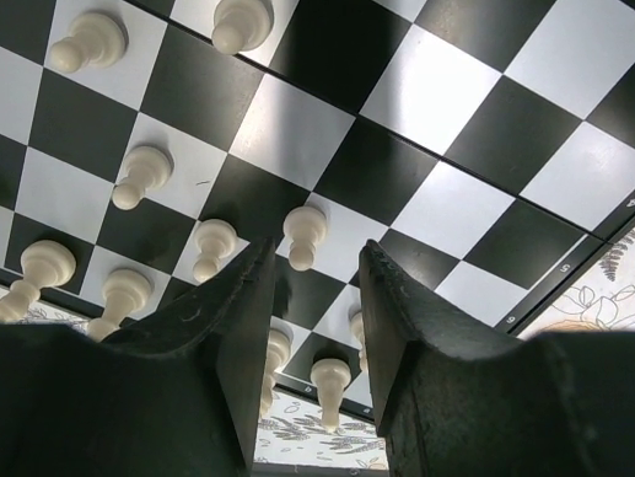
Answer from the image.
Tip to tip, the small round-headed cream-white pawn located at (145, 164) measures about 2 cm.
The tiny cream-white pawn located at (93, 43) appears at a camera distance of 13 cm.
